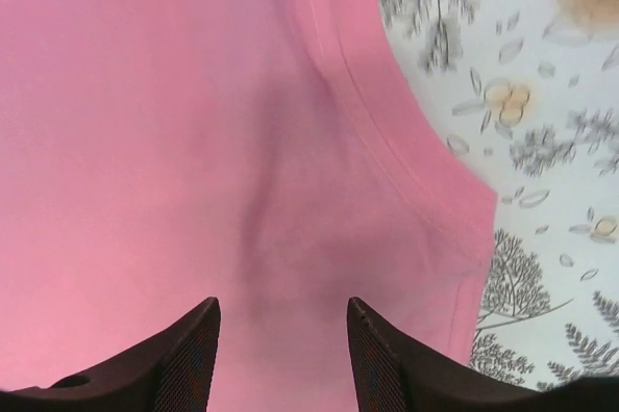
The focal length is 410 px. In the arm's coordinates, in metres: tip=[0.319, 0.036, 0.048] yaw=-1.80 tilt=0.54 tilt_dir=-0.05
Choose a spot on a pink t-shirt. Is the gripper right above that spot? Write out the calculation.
Pink t-shirt: at (162, 155)
Spot straight below the gripper: (291, 269)
Error right in the picture ≈ -0.055 m
Error up in the picture ≈ 0.050 m
Picture right, in the arm's axes = (cos(yaw), sin(yaw)) = (cos(-1.80), sin(-1.80)) = (-0.227, -0.974)
Picture up, in the arm's axes = (-sin(yaw), cos(yaw)) = (0.974, -0.227)
Move = error right × picture right + error up × picture up = -0.055 × (-0.227, -0.974) + 0.050 × (0.974, -0.227) = (0.061, 0.042) m
New position = tip + move = (0.319, 0.036) + (0.061, 0.042) = (0.380, 0.078) m
Distance to move = √(0.061² + 0.042²) = 0.074 m
Lined up (within 0.02 m)? 0.074 ≥ 0.02, so no
